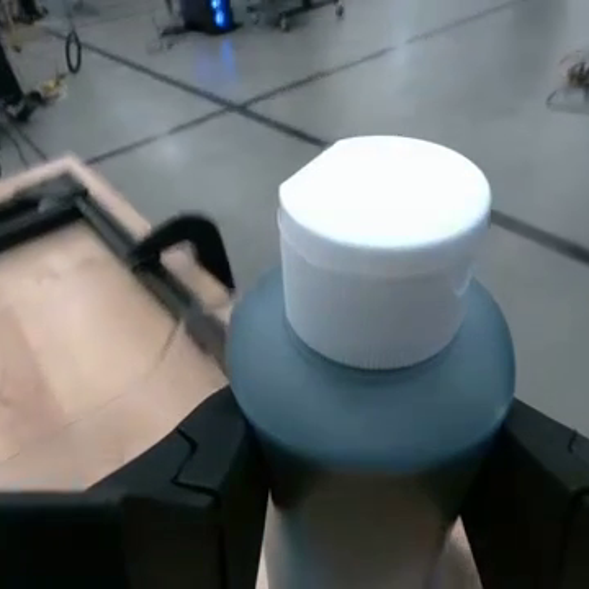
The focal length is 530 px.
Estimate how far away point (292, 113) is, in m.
3.022
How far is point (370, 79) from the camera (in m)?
3.283
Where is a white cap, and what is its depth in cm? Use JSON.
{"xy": [385, 202], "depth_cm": 6.7}
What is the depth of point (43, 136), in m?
3.205
